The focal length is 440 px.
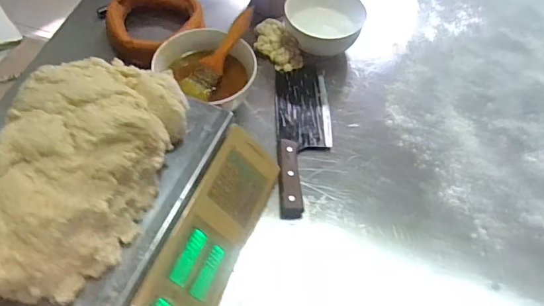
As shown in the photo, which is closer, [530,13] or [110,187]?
[110,187]

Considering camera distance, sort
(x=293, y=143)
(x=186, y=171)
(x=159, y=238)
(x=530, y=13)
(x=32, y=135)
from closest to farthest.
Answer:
(x=32, y=135), (x=159, y=238), (x=186, y=171), (x=293, y=143), (x=530, y=13)

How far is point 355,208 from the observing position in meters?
0.62

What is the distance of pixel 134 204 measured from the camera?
450 mm

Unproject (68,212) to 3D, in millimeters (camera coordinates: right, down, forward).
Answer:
(-180, 52, 387)

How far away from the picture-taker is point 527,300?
0.56 meters

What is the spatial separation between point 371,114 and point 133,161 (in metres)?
0.42

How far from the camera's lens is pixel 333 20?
0.74 m

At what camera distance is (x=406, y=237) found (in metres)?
0.60

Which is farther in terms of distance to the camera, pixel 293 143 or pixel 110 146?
pixel 293 143

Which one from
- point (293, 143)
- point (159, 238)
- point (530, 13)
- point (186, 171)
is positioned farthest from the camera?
point (530, 13)

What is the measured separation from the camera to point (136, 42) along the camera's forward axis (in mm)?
719

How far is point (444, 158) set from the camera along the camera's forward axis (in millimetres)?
676

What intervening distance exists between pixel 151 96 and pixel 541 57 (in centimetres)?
74.5

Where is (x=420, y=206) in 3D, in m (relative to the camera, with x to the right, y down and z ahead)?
(0.215, 0.078, 0.633)

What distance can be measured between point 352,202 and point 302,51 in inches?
11.67

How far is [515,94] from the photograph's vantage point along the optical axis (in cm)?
76.6

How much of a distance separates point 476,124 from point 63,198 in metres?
0.62

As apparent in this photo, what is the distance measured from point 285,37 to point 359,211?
341 millimetres

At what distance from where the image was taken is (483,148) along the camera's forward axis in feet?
2.26

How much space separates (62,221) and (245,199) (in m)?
0.24

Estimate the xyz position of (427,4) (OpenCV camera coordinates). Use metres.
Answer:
(0.322, -0.307, 0.901)
